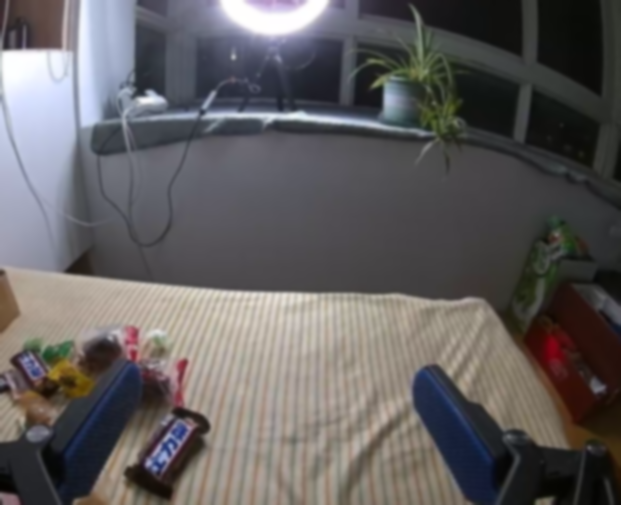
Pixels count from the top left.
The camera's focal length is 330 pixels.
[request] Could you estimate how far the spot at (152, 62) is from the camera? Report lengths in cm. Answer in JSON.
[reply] {"value_cm": 103}
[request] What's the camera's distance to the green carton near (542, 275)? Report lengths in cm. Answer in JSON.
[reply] {"value_cm": 70}
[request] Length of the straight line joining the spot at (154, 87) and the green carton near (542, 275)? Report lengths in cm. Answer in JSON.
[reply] {"value_cm": 145}
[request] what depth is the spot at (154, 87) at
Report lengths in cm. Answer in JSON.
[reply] {"value_cm": 109}
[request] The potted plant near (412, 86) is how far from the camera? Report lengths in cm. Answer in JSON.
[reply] {"value_cm": 63}
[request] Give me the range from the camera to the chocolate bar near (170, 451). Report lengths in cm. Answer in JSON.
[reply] {"value_cm": 19}
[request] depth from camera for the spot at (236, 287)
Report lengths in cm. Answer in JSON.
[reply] {"value_cm": 79}
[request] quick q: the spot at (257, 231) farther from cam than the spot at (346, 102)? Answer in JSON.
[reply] {"value": false}
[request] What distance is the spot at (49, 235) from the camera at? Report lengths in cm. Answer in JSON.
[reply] {"value_cm": 56}
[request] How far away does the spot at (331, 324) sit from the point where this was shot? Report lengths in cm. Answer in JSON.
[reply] {"value_cm": 36}
